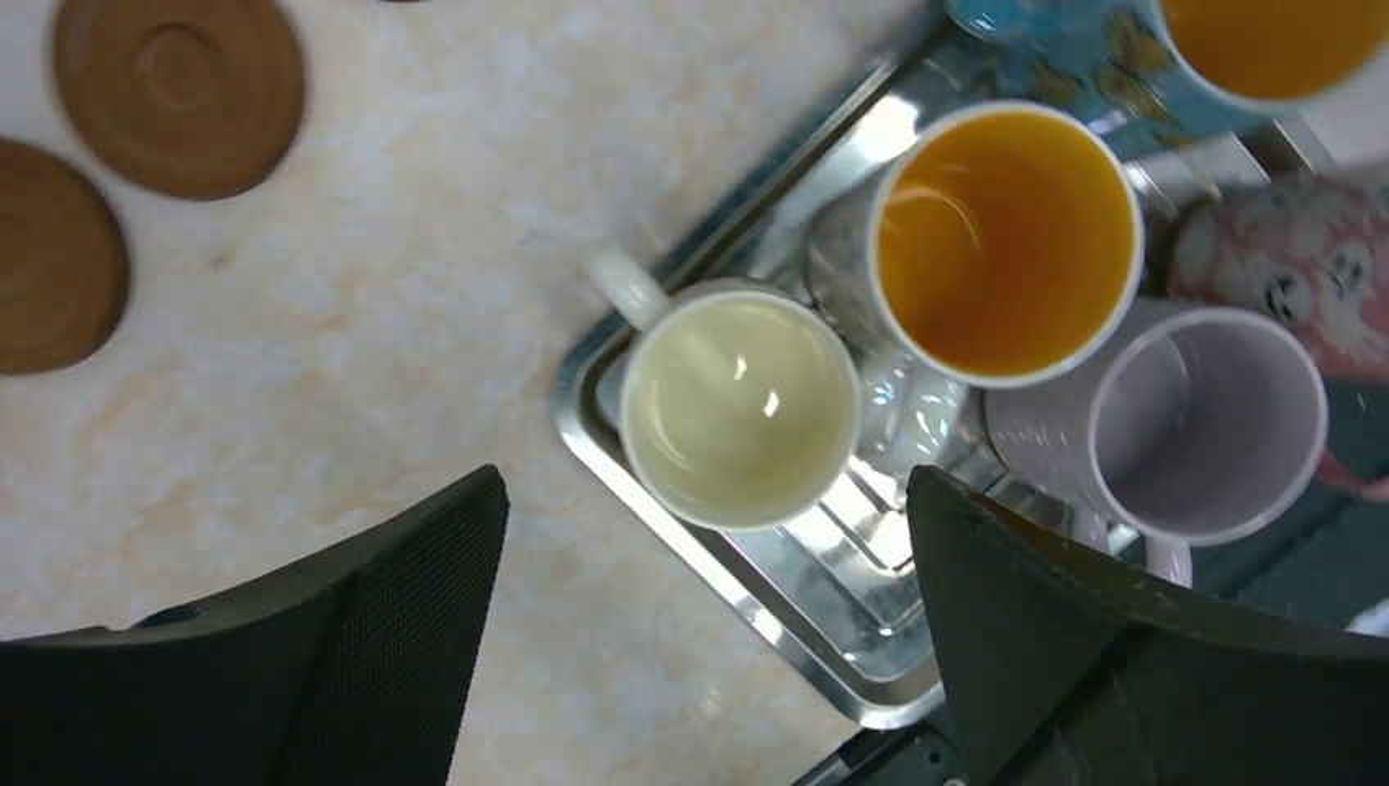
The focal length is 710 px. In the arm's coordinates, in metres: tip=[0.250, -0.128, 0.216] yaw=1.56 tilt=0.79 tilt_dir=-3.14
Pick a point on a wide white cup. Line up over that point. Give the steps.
Wide white cup: pixel (739, 383)
Going straight down, the gripper lands at: (713, 402)
Error right in the picture ≈ 0.013 m
Error up in the picture ≈ 0.008 m
Picture right, in the arm's axes = (cos(yaw), sin(yaw)) = (cos(1.56), sin(1.56)) = (0.011, 1.000)
Picture up, in the arm's axes = (-sin(yaw), cos(yaw)) = (-1.000, 0.011)
Move = error right × picture right + error up × picture up = 0.013 × (0.011, 1.000) + 0.008 × (-1.000, 0.011) = (-0.008, 0.013) m
Target = tip + move = (0.250, -0.128) + (-0.008, 0.013) = (0.242, -0.115) m
Length of the move = √((-0.008)² + 0.013²) = 0.015 m
Lined up to begin with (within 0.02 m)? 0.015 < 0.02, so yes
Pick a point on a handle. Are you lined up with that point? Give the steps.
Handle: pixel (634, 293)
Going straight down, the gripper lands at: (713, 402)
Error right in the picture ≈ -0.029 m
Error up in the picture ≈ 0.047 m
Picture right, in the arm's axes = (cos(yaw), sin(yaw)) = (cos(1.56), sin(1.56)) = (0.011, 1.000)
Picture up, in the arm's axes = (-sin(yaw), cos(yaw)) = (-1.000, 0.011)
Move = error right × picture right + error up × picture up = -0.029 × (0.011, 1.000) + 0.047 × (-1.000, 0.011) = (-0.047, -0.028) m
Target = tip + move = (0.250, -0.128) + (-0.047, -0.028) = (0.203, -0.156) m
Length of the move = √((-0.047)² + (-0.028)²) = 0.055 m
Lined up (within 0.02 m)? 0.055 ≥ 0.02, so no
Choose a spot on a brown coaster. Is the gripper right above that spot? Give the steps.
Brown coaster: pixel (176, 69)
Going straight down, the gripper lands at: (713, 402)
Error right in the picture ≈ -0.244 m
Error up in the picture ≈ 0.151 m
Picture right, in the arm's axes = (cos(yaw), sin(yaw)) = (cos(1.56), sin(1.56)) = (0.011, 1.000)
Picture up, in the arm's axes = (-sin(yaw), cos(yaw)) = (-1.000, 0.011)
Move = error right × picture right + error up × picture up = -0.244 × (0.011, 1.000) + 0.151 × (-1.000, 0.011) = (-0.154, -0.242) m
Target = tip + move = (0.250, -0.128) + (-0.154, -0.242) = (0.096, -0.370) m
Length of the move = √((-0.154)² + (-0.242)²) = 0.287 m
Lined up (within 0.02 m)? 0.287 ≥ 0.02, so no
